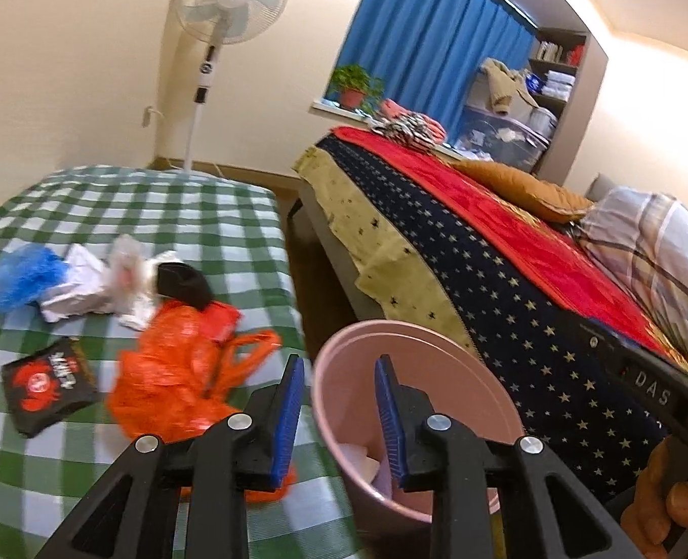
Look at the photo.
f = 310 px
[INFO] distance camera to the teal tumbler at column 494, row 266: Teal tumbler not found.
[INFO] greater camera distance (point column 505, row 151, the orange bag): Point column 505, row 151.
[INFO] d(the checked table at column 178, row 218, point column 440, row 475): 44.5 cm.
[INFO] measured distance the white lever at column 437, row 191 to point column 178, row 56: No white lever in this image.
